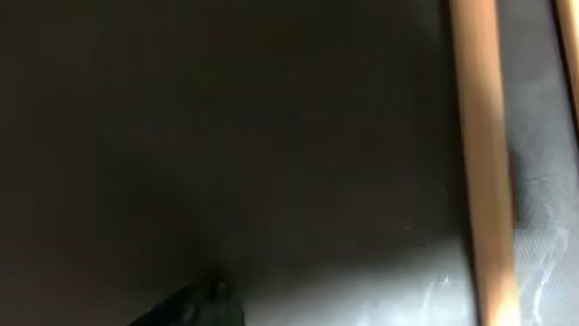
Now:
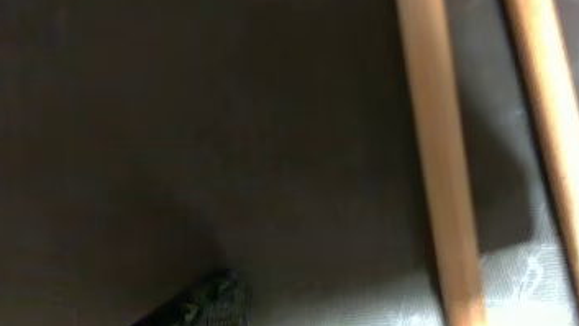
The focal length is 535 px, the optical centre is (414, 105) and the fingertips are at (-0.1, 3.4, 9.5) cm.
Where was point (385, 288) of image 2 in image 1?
[420, 253]
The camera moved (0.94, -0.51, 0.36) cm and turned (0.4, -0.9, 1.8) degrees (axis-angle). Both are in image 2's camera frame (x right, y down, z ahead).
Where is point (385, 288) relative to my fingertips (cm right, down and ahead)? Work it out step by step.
In image 1: (420, 253)
Lens distortion: small
Corrected for the turn = (420, 253) rotated by (-0.4, 0.9, -1.8) degrees = (433, 257)
Disparity in x = 433 − 385 = 48 px
Pixels from centre = 433 − 414 = 19 px
Depth = (focal length × move right − pixels from centre × move ahead) ÷ disparity = (535 × 0.94 − 19 × 0.36) ÷ 48 = (502.9 − 6.84) ÷ 48 = 496.06 ÷ 48 = 10.3 cm
Right of the camera = (x − centre x) × depth ÷ focal length = (385 − 414) × 10.3 ÷ 535 = -0.6 cm
Down from the camera = (y − centre y) × depth ÷ focal length = (288 − 105) × 10.3 ÷ 535 = 3.5 cm
Offset = (right, down, depth) − fingertips = (-0.6, 3.5, 10.3) − (-0.1, 3.4, 9.5) = (-0.5, 0.1, 0.8) cm
Between the fingers? maybe
